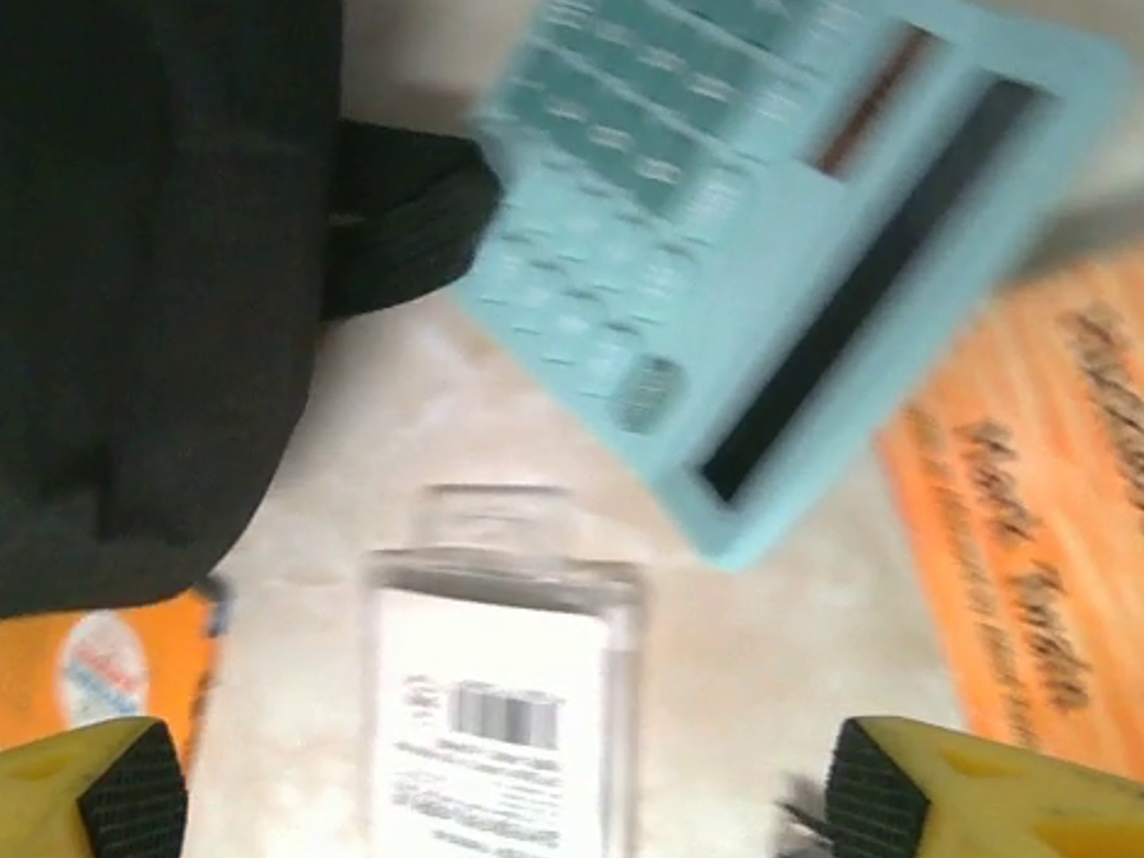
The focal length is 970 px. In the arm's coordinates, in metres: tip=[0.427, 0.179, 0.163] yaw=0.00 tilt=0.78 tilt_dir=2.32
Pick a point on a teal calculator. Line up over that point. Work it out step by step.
Teal calculator: at (776, 155)
Where the gripper would land: (865, 609)
Offset right in the picture ≈ -0.009 m
Offset up in the picture ≈ 0.099 m
Picture right, in the arm's axes = (cos(yaw), sin(yaw)) = (cos(0.00), sin(0.00)) = (1.000, 0.000)
Picture up, in the arm's axes = (-sin(yaw), cos(yaw)) = (0.000, 1.000)
Move = offset right × picture right + offset up × picture up = -0.009 × (1.000, 0.000) + 0.099 × (0.000, 1.000) = (-0.009, 0.099) m
New position = tip + move = (0.427, 0.179) + (-0.009, 0.099) = (0.418, 0.278) m
Length of the move = √((-0.009)² + 0.099²) = 0.099 m
Lined up before the move (within 0.02 m)? 0.099 ≥ 0.02, so no
